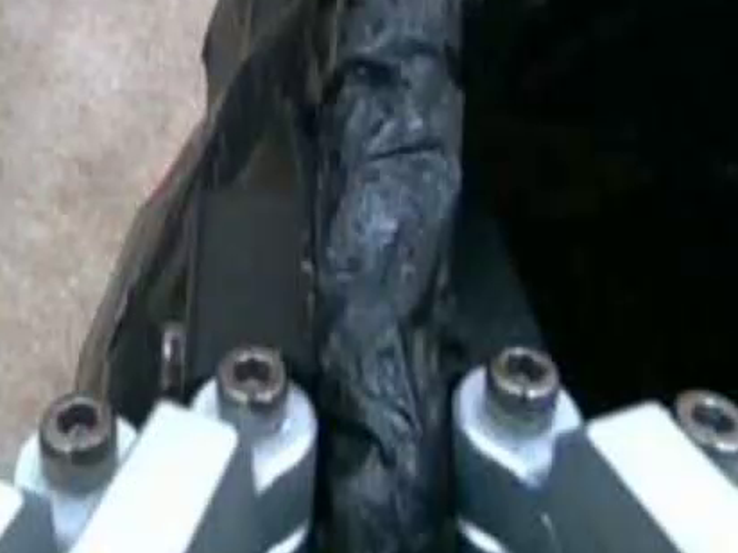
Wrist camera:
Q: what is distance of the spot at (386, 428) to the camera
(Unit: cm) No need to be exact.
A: The spot at (386, 428) sits about 9 centimeters away.
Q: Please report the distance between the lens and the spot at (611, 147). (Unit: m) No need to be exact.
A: Somewhere near 0.24 meters.
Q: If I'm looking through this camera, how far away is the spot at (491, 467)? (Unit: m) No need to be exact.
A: About 0.10 meters.
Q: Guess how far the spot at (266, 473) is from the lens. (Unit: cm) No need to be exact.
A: 9 centimeters, roughly.
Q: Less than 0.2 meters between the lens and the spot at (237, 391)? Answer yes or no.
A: Yes.
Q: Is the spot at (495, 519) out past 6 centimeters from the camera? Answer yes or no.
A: Yes.
